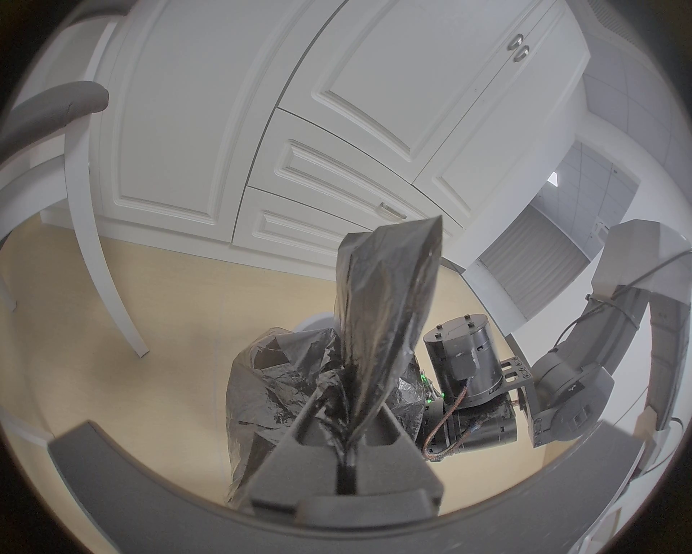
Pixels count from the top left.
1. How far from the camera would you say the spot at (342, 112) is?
0.311 meters.
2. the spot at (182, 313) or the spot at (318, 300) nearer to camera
The spot at (182, 313).
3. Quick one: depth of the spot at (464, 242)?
1.751 meters.
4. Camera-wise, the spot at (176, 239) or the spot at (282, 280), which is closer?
The spot at (176, 239).
